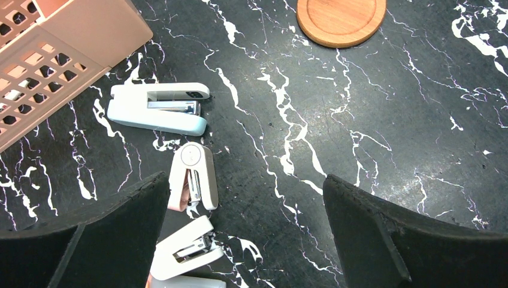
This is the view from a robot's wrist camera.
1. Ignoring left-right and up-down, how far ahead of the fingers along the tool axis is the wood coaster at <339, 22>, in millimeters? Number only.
185
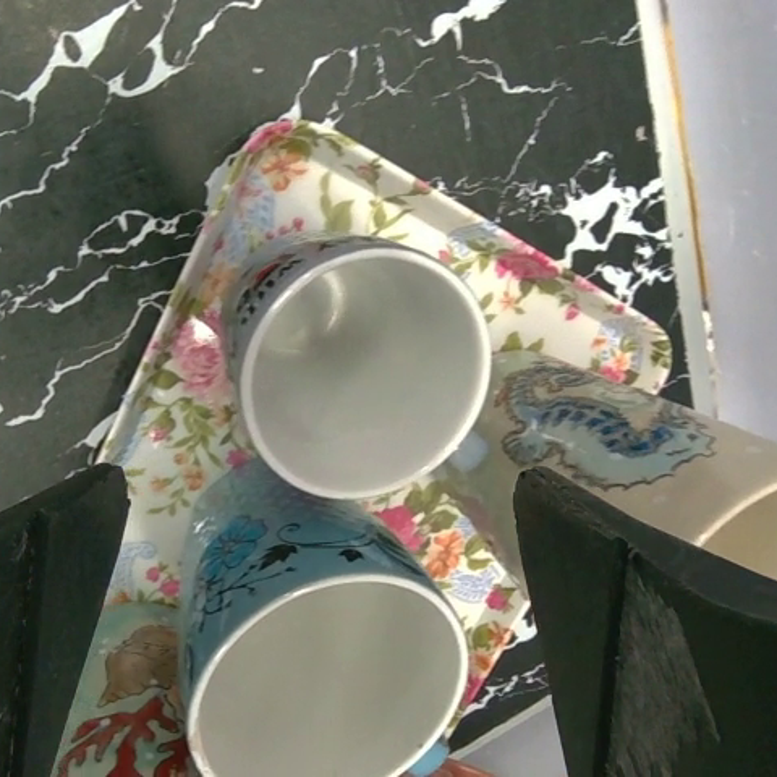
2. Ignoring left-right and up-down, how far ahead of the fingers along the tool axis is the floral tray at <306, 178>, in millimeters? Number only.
132
